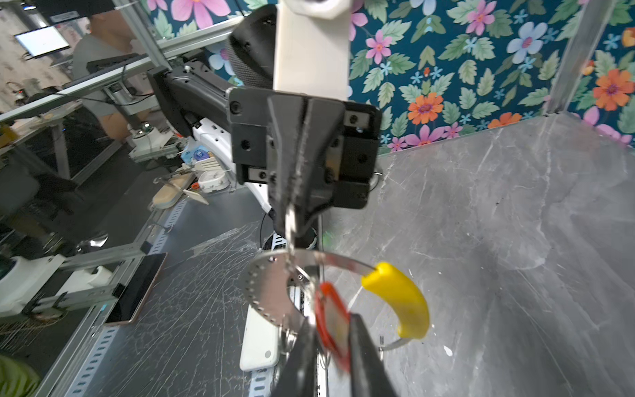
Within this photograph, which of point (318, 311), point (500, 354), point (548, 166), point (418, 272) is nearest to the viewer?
point (318, 311)

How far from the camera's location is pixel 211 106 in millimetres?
331

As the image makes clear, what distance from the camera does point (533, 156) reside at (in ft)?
1.737

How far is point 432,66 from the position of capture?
0.599m

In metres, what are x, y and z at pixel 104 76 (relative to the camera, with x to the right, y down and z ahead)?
(-0.560, -0.301, 0.641)

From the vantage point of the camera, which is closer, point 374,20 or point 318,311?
point 318,311

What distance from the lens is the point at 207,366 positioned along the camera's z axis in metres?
0.427

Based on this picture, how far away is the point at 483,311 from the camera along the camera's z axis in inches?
14.11

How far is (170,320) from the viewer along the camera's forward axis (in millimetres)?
514

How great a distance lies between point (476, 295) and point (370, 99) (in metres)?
0.521

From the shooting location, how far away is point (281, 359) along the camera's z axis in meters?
0.400

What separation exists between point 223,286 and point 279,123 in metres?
0.506

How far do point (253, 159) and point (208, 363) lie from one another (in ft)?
1.416

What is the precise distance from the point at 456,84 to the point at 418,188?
31.7 centimetres

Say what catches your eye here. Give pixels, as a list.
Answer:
- blurred red-tagged key (334,326)
- keyring (271,291)

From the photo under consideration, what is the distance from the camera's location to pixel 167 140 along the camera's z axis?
3.703ft

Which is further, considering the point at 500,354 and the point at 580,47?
the point at 580,47

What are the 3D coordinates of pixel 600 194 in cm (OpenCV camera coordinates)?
(56.4, -0.7, 42.1)
